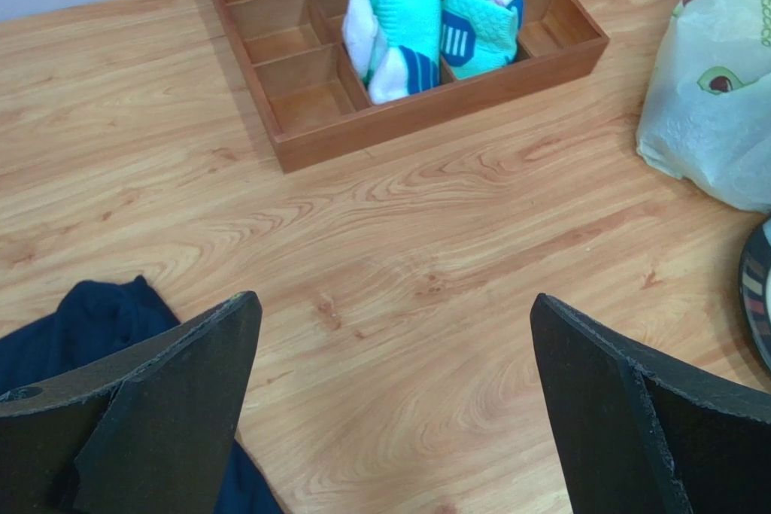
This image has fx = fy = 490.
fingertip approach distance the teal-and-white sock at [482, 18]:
359 mm.
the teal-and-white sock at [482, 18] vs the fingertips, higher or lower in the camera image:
Higher.
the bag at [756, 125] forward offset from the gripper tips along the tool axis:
273 mm.
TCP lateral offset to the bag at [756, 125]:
Right 312 mm.
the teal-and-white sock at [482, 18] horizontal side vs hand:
Right.
